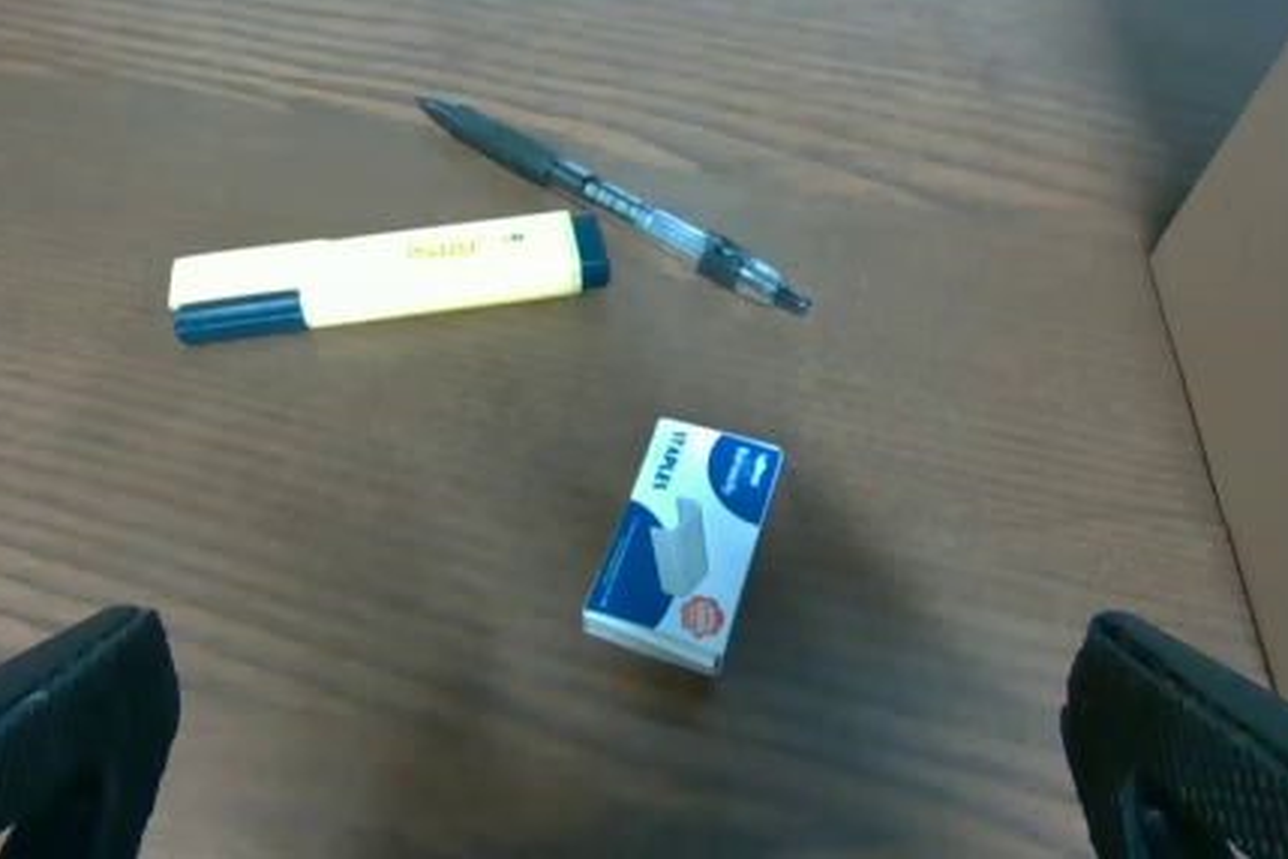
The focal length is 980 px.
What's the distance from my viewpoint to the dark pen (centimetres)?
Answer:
27.7 cm
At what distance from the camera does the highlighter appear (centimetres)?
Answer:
25.8 cm
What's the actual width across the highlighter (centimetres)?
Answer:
2.3 cm
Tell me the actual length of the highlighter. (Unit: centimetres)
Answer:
11.6 cm
